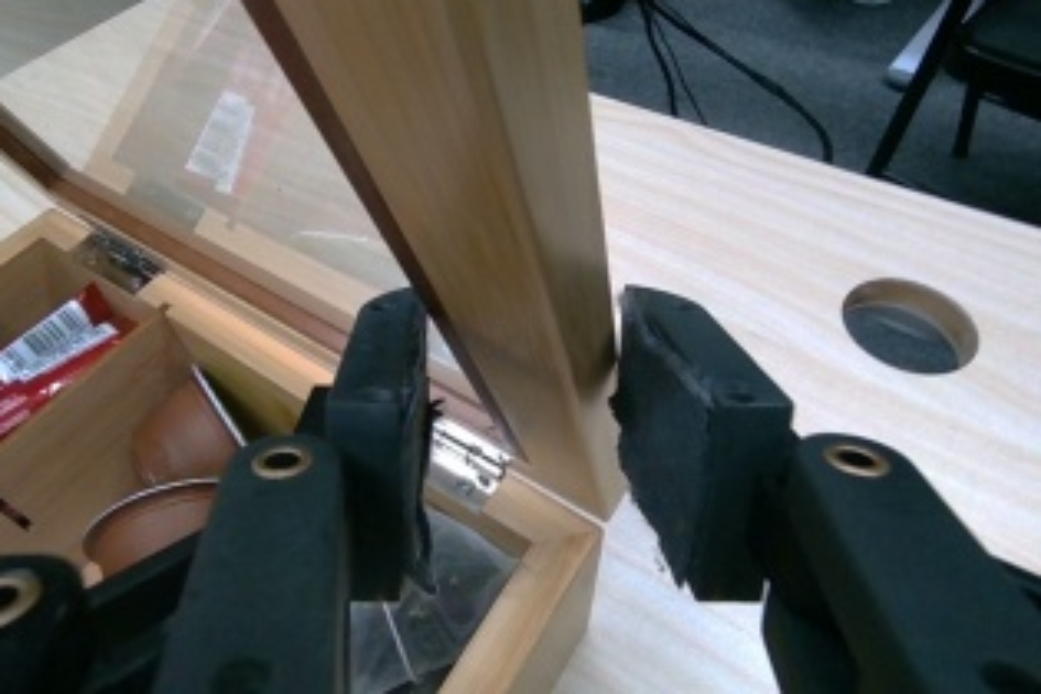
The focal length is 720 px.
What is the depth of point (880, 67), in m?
1.454
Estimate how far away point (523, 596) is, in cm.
16.0
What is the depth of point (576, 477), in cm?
14.8
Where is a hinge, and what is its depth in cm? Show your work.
Location: (470, 461)
Opposite edges: (444, 489), (476, 439)
Size in pixels = √((476 − 444)² + (489 − 439)²) = 59 px
Real size ≈ 1.5 cm
Distance from the camera = focal length × real size / size in pixels = 720 × 1.5 / 59 = 18.3 cm
